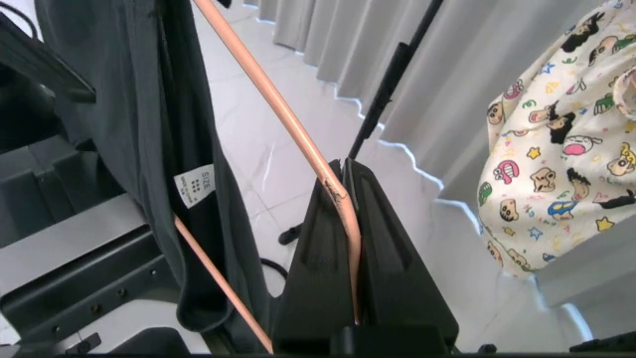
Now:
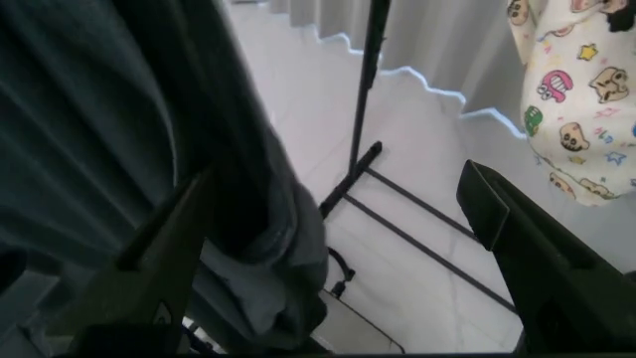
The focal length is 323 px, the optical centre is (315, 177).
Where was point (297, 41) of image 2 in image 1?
[317, 91]
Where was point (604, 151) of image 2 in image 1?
[528, 226]
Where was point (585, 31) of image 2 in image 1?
[535, 137]
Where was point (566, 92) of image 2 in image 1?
[513, 178]
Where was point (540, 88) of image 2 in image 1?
[495, 170]
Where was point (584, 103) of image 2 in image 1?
[523, 189]
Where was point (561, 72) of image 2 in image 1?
[513, 162]
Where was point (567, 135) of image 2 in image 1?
[505, 207]
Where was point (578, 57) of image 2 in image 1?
[527, 154]
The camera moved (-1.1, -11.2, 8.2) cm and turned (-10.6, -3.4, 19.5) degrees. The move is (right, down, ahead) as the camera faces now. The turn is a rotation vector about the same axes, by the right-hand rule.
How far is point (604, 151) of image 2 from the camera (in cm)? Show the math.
In image 1: (528, 226)
Lens distortion: too large to triangulate
Depth ≈ 43.5 cm
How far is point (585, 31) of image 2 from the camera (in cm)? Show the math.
In image 1: (535, 137)
Lens distortion: too large to triangulate
Depth ≈ 47.4 cm
